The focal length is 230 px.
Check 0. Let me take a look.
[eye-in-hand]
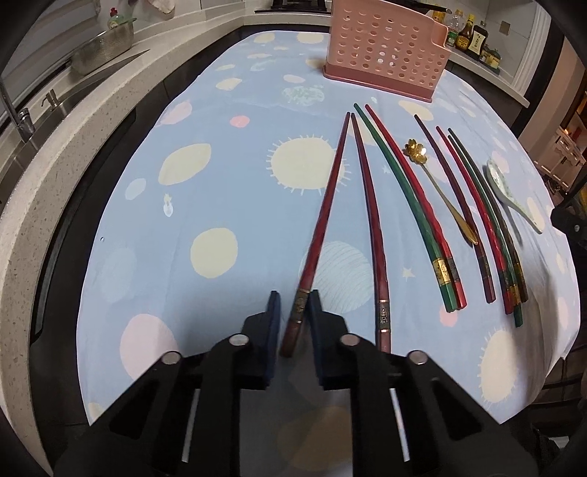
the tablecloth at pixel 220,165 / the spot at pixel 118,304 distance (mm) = 136
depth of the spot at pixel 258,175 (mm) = 170
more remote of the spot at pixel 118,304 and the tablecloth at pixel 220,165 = tablecloth at pixel 220,165
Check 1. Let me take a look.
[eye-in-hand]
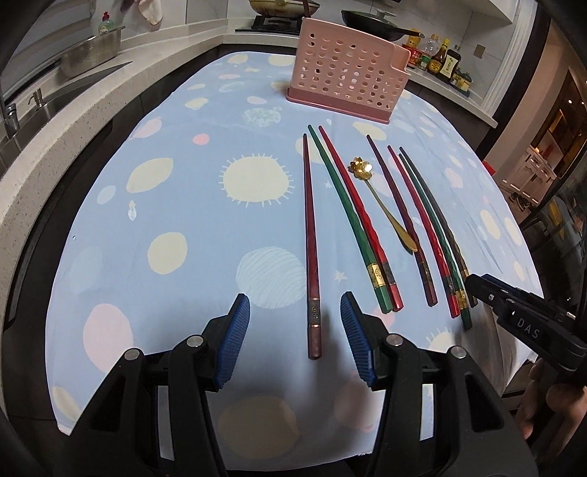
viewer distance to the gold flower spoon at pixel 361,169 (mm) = 225
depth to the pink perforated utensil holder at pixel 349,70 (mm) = 260
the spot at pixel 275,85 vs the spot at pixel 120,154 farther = spot at pixel 275,85
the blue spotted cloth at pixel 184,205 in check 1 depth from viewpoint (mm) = 172
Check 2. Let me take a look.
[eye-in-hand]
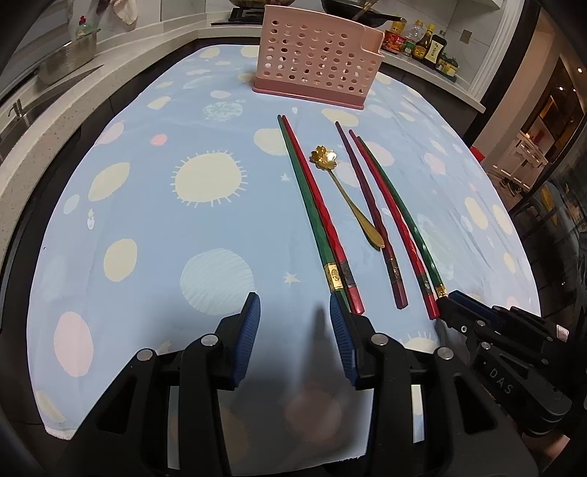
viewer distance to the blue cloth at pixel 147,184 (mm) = 168
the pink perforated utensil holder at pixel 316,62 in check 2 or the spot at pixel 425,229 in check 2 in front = spot at pixel 425,229 in check 2
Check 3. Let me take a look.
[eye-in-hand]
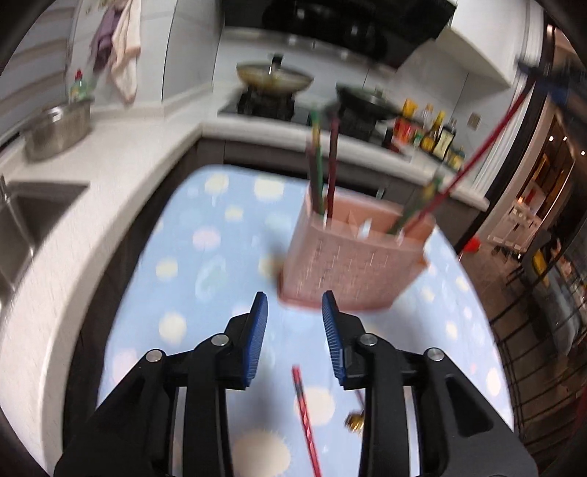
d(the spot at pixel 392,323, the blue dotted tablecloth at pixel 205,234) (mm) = 328
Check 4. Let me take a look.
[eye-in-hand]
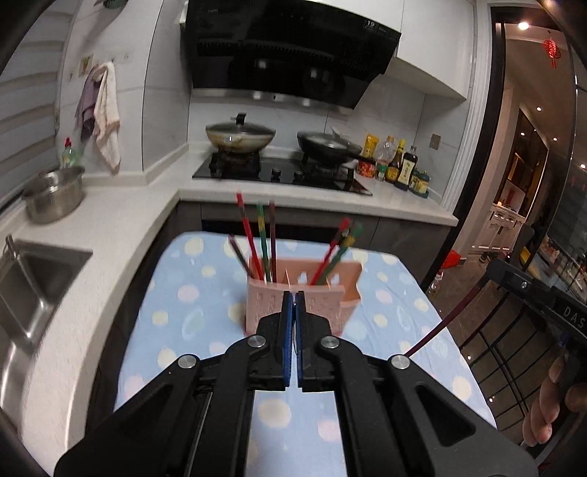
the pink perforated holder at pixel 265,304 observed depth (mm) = 312
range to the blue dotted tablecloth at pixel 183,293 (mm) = 409
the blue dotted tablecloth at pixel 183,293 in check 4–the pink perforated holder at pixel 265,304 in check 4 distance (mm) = 208
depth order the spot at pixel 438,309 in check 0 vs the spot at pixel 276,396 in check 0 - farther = spot at pixel 438,309 in check 0
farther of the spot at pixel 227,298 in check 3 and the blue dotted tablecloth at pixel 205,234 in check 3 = blue dotted tablecloth at pixel 205,234 in check 3
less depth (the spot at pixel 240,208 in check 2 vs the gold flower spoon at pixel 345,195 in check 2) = spot at pixel 240,208 in check 2
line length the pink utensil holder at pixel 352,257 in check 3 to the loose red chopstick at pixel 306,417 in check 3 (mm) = 188
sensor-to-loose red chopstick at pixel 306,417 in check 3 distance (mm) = 191
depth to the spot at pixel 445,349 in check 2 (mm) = 65
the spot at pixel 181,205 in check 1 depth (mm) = 171
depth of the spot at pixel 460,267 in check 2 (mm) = 184
